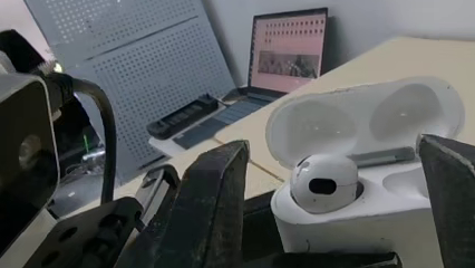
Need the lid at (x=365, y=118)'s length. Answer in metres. 0.05 metres
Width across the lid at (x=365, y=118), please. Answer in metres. 0.02 metres
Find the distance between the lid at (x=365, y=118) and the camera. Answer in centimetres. 12 centimetres
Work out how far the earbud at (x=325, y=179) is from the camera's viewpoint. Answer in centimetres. 11 centimetres
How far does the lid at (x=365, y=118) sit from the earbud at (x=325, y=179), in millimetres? 22 millimetres
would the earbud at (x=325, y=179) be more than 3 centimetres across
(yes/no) no
